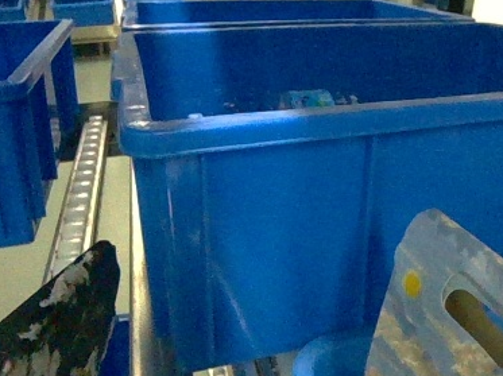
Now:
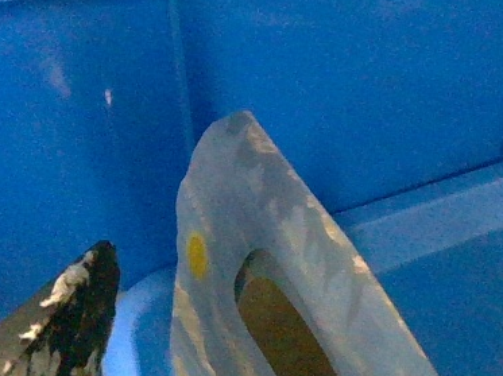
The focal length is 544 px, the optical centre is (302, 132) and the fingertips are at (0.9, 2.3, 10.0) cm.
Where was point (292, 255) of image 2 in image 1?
[479, 273]
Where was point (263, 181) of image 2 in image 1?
[457, 240]
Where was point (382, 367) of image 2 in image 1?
out of view
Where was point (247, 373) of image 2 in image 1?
[452, 340]
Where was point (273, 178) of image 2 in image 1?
[462, 239]
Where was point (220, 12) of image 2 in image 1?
[396, 157]
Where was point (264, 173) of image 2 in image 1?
[457, 236]
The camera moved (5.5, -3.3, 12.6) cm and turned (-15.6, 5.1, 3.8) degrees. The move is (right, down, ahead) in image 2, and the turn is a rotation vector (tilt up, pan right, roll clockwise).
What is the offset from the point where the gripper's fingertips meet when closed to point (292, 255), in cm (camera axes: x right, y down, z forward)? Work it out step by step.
Match in image 1: (479, 273)
Lens distortion: small
Corrected for the turn = (479, 273) rotated by (15.6, -5.1, -3.8) degrees = (426, 111)
Parallax in y = 111 - 255 = -144 px
Pixels from centre = 111 - 132 = -21 px
Depth = (focal length * move down - pixels from centre * move ahead) / parallax = (544 * (-3.3) - (-21) * 12.6) / (-144) = (-1795.2 - (-264.6)) / (-144) = -1530.6 / (-144) = 10.6 cm
Right of the camera = (x - centre x) * depth / focal length = (292 - 302) * 10.6 / 544 = -0.2 cm
Down from the camera = (y - centre y) * depth / focal length = (255 - 132) * 10.6 / 544 = 2.4 cm
Offset = (right, down, depth) - fingertips = (-0.2, 2.4, 10.6) - (0.9, 2.3, 10.0) = (-1.1, 0.1, 0.6) cm
Would closing now pinch that exact spot? yes
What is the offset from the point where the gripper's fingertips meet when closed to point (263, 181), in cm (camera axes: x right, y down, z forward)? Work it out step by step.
Match in image 1: (457, 240)
Lens distortion: small
Corrected for the turn = (457, 240) rotated by (15.6, -5.1, -3.8) degrees = (406, 81)
Parallax in x = 406 - 263 = 143 px
Pixels from centre = 406 - 302 = 104 px
Depth = (focal length * move right - pixels from centre * move ahead) / parallax = (544 * 5.5 - 104 * 12.6) / 143 = (2992 - 1310.4) / 143 = 1681.6 / 143 = 11.8 cm
Right of the camera = (x - centre x) * depth / focal length = (263 - 302) * 11.8 / 544 = -0.8 cm
Down from the camera = (y - centre y) * depth / focal length = (181 - 132) * 11.8 / 544 = 1.1 cm
Offset = (right, down, depth) - fingertips = (-0.8, 1.1, 11.8) - (0.9, 2.3, 10.0) = (-1.7, -1.2, 1.8) cm
Would closing now pinch that exact spot? no
